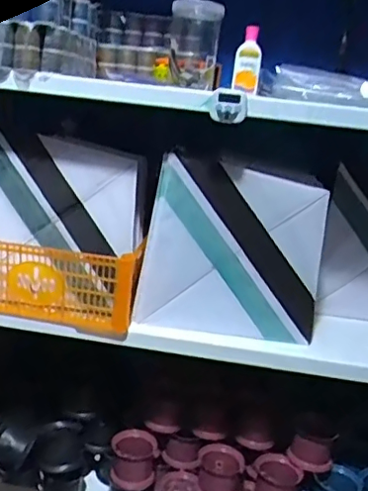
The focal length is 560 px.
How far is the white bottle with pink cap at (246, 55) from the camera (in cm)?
107.1
